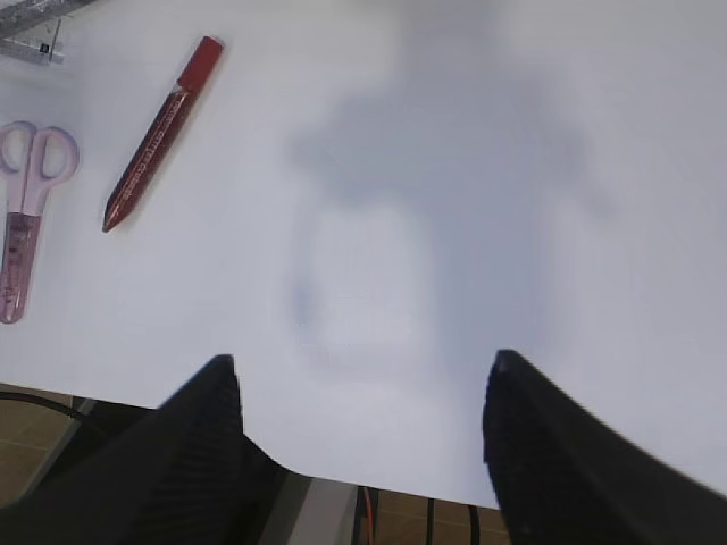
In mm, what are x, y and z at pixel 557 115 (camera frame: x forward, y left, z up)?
(321, -109, 78)

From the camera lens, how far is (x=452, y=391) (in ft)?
1.085

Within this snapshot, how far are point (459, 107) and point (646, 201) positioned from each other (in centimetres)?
11.9

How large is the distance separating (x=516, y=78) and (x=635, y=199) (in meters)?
0.097

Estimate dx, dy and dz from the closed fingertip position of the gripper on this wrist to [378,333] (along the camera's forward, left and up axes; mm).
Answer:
(212, -9, -24)

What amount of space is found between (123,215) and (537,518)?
11.97 inches

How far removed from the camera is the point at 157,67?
1.105 ft

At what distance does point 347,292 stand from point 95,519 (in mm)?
269

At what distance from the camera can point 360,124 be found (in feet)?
1.081

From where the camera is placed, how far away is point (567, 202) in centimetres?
32.3

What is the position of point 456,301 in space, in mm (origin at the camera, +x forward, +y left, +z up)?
(329, -53, -30)

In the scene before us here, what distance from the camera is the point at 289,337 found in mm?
337

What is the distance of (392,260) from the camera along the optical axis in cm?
33.1

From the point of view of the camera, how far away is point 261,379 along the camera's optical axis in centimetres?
33.9

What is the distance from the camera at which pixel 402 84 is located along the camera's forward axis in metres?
0.327

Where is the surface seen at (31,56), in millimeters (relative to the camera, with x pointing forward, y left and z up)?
(340, 203, 118)

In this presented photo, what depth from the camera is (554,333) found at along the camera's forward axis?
1.068 feet

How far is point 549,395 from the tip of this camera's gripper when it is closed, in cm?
4.1

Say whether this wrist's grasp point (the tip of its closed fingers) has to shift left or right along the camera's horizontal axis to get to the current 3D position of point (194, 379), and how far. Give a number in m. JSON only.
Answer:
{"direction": "left", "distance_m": 0.031}

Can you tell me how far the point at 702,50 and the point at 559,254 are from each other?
138 mm

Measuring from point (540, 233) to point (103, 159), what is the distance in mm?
265

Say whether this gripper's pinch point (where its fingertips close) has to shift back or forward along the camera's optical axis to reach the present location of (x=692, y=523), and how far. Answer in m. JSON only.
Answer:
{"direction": "back", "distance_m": 0.060}
